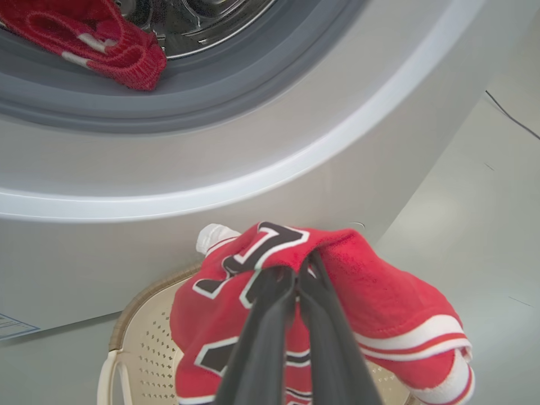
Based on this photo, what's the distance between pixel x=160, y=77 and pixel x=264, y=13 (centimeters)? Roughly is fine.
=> approximately 8 cm
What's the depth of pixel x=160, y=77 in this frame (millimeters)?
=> approximately 181 mm
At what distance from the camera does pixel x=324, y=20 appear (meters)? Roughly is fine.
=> approximately 0.15 m
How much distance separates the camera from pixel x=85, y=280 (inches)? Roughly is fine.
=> approximately 11 in
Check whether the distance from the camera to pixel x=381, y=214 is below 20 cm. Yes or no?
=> no
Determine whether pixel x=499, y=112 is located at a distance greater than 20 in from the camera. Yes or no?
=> yes
